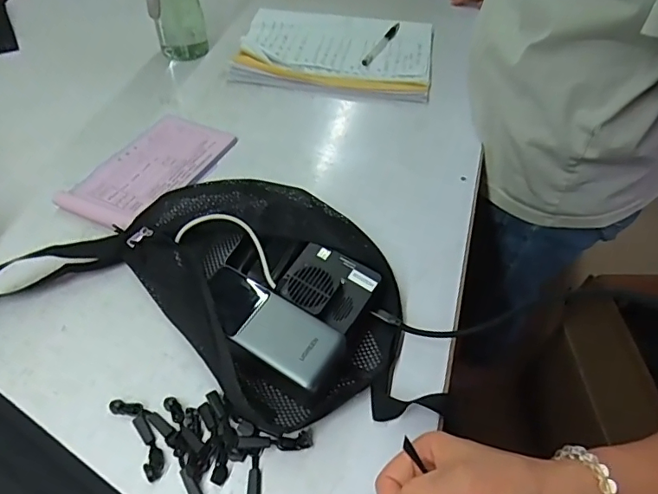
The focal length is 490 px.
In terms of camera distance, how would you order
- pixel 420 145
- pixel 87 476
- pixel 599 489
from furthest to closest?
pixel 420 145
pixel 87 476
pixel 599 489

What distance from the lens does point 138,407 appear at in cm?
38.7

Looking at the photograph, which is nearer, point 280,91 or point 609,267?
point 280,91

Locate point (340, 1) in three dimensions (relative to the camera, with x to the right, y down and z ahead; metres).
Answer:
(0.024, -0.509, 1.015)

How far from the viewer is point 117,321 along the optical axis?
44.2 cm

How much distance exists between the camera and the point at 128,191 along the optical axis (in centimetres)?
53.8

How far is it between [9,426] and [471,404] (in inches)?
38.27

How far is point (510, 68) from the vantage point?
571 mm

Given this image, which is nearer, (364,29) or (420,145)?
(420,145)

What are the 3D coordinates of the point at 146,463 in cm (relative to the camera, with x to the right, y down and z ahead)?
(-13.5, 16.0, 36.3)

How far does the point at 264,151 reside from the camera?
0.595 meters

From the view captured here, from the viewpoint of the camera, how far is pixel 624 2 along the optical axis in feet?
1.611

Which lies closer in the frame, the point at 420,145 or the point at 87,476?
the point at 87,476

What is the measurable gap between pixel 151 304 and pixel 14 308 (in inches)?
4.95

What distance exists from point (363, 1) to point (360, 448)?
2.923 ft

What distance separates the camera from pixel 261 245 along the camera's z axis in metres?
0.466

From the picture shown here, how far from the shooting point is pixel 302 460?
370mm

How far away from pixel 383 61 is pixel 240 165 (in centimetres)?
29.8

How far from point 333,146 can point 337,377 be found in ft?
1.015

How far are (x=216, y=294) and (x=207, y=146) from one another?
255 millimetres

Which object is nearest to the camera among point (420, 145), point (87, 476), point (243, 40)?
point (87, 476)

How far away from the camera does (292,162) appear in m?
0.583

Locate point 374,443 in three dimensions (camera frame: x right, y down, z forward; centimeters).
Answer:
(3.5, 15.3, 38.1)
